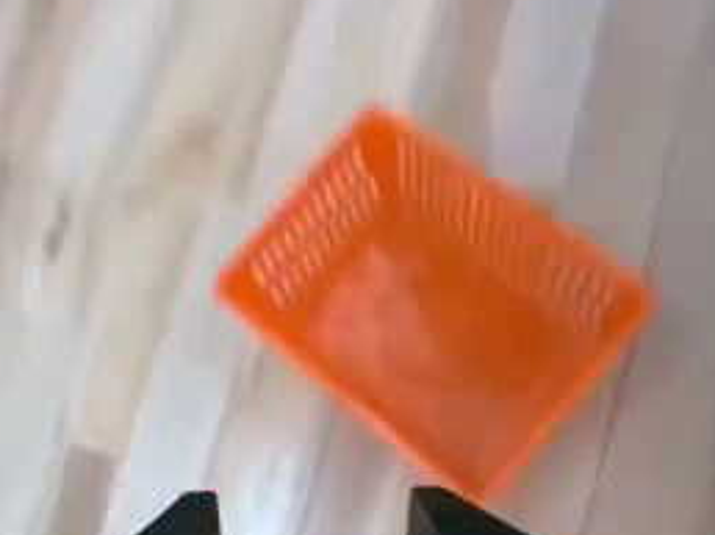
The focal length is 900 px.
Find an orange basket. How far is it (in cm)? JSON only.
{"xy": [414, 281], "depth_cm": 43.9}
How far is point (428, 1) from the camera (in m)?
0.47
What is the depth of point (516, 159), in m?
0.44
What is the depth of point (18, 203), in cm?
51.9
